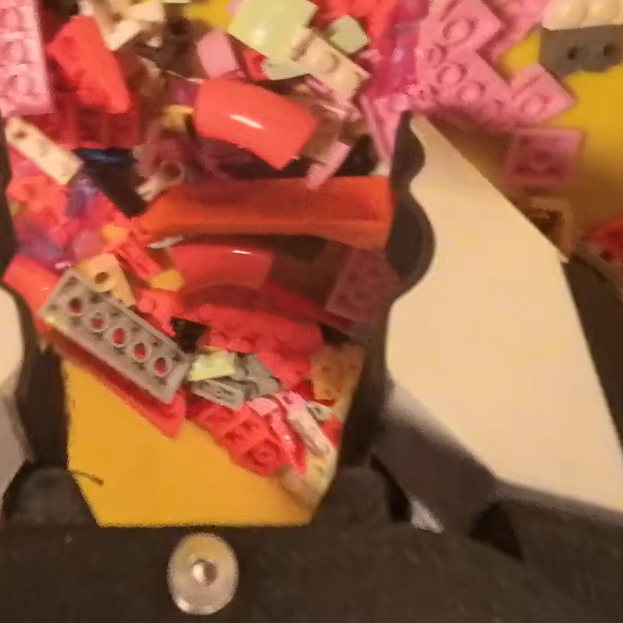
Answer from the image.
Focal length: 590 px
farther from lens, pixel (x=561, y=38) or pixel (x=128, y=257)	Pixel (x=128, y=257).
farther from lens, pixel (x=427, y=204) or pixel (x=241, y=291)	Pixel (x=241, y=291).
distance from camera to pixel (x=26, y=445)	73 millimeters.
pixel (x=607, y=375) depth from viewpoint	83 millimeters.
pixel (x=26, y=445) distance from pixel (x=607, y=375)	71 millimeters.
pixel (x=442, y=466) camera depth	75 millimeters.
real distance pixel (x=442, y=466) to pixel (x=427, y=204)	46 millimeters.
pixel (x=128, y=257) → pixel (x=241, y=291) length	34 millimeters.
